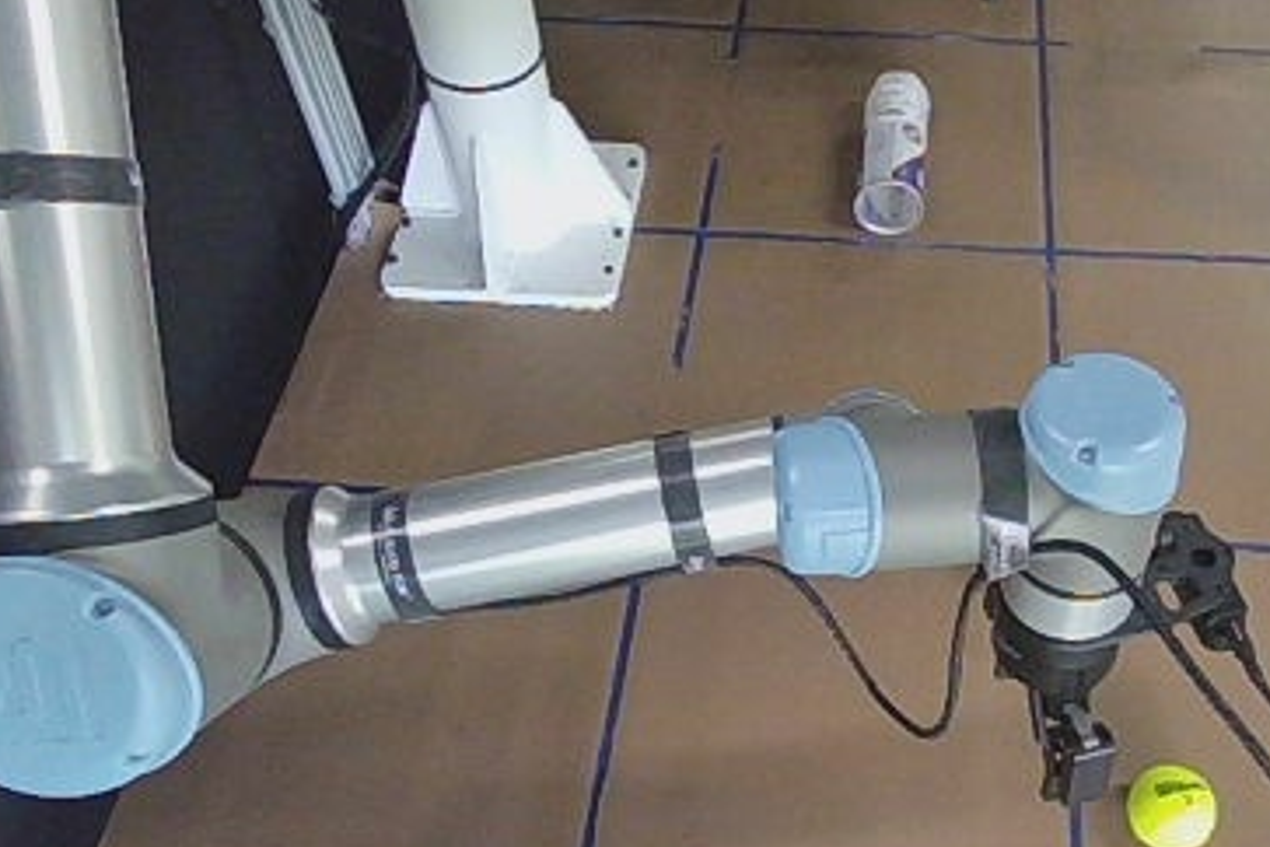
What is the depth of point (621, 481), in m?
0.72
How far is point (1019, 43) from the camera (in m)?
1.70
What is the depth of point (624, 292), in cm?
141.8
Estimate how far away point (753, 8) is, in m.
1.73
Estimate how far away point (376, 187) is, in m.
1.43
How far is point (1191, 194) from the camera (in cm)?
152.1
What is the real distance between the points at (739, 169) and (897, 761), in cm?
79.2
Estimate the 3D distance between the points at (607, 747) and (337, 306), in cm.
63.1
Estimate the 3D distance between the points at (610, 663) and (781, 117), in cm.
78.8
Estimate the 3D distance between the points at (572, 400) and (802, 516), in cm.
78.9
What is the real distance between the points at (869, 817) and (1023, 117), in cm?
96.0
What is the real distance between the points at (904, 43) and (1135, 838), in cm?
111.2
